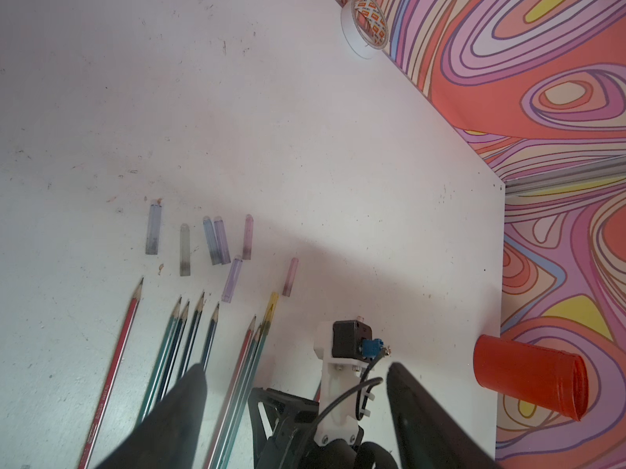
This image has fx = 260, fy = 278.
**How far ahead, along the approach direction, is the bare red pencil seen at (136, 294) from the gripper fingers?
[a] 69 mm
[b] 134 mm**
b

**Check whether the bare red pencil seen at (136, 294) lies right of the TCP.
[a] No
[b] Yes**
a

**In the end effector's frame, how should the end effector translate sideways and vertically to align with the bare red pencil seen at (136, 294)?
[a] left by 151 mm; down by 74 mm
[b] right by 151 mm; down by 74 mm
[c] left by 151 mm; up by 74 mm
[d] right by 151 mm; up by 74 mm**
a

